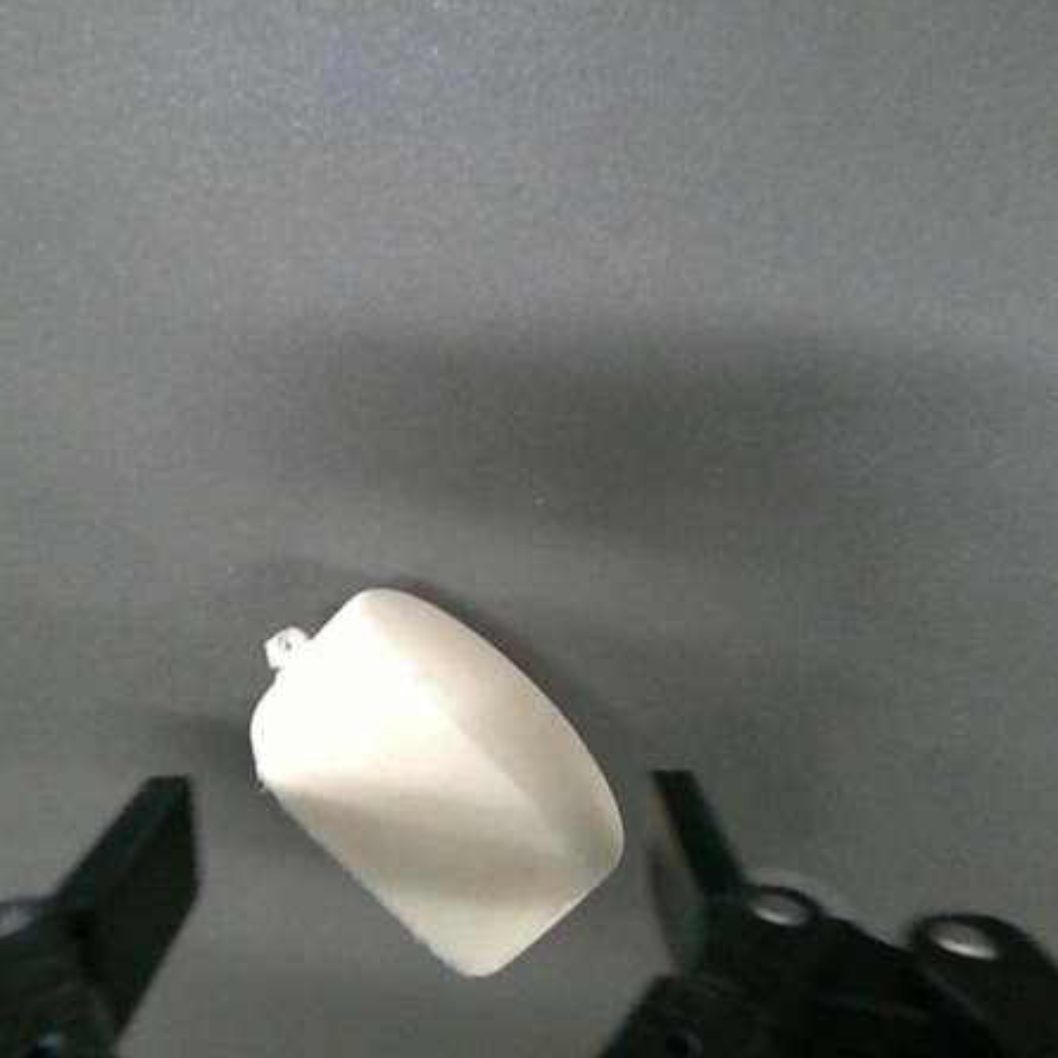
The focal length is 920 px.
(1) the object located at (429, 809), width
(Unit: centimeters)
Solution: 4.3 centimeters
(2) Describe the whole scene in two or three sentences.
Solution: A single pale, smooth object with rounded corners and a small nub at one end rests on a plain surface. Parts of a gripper reach in from the bottom left and bottom right corners. Soft shadows fall across the surface around and above the object.
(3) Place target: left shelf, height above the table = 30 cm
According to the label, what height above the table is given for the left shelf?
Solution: The height given for the left shelf is 30 cm.
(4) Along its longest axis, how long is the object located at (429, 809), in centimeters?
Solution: 7.3 centimeters
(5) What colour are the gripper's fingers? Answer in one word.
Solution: Black
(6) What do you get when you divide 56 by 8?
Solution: Dividing 56 by 8 gives 7.
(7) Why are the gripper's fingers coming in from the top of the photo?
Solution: They come in from the bottom.
